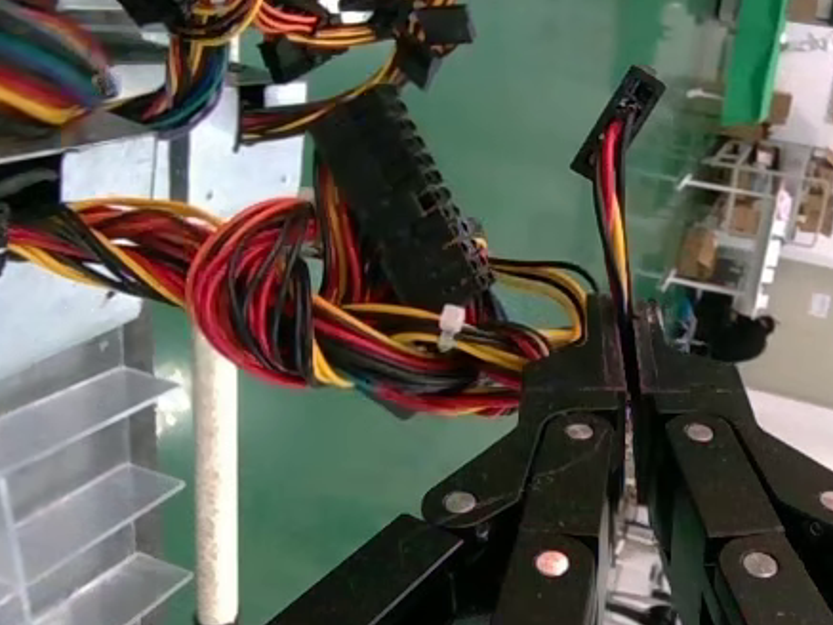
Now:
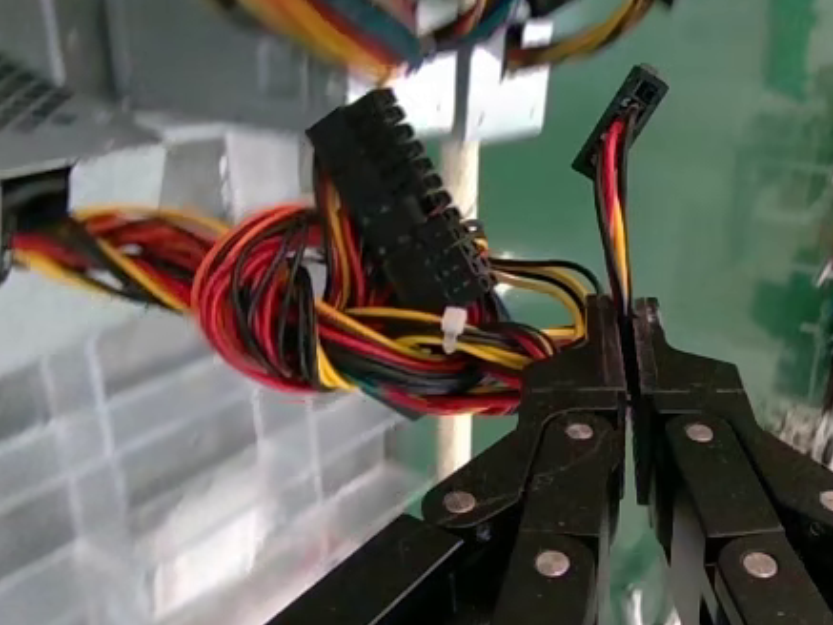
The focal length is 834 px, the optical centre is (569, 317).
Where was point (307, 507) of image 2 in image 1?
[24, 622]
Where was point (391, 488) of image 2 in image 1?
[142, 582]
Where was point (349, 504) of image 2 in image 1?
[85, 608]
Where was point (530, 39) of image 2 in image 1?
[275, 102]
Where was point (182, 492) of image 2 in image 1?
out of view
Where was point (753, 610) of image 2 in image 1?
on the gripper
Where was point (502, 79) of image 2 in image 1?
[238, 148]
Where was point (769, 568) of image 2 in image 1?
on the gripper
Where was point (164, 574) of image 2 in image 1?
out of view
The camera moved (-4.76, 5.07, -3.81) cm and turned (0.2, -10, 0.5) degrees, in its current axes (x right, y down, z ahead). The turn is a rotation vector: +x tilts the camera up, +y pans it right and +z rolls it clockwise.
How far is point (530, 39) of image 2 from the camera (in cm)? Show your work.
In image 1: (275, 102)
Lens distortion: small
With the camera's turn undone = (275, 102) rotated by (-0.2, 10, -0.5) degrees = (429, 116)
Shift in x = 429 - 530 = -101 px
Pixels from centre = 429 - 569 = -140 px
Depth = (focal length * move right - pixels from centre * move ahead) / shift = (834 * (-4.76) - (-140) * (-3.81)) / (-101) = (-3969.84 - 533.4) / (-101) = -4503.24 / (-101) = 44.6 cm
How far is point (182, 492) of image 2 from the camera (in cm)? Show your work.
In image 1: out of view, so can't triangulate
Depth by eye ~ 46.0 cm
